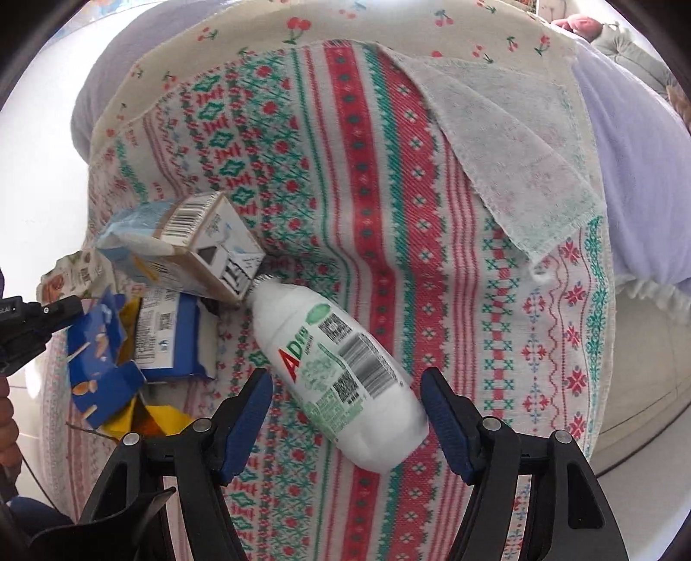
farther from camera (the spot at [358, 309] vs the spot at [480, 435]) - The spot at [358, 309].
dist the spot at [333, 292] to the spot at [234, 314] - 7.9 centimeters.
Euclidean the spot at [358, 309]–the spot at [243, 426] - 11.2 centimeters.
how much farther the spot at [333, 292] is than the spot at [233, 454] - 11.6 centimeters.
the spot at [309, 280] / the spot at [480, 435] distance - 14.8 centimeters.
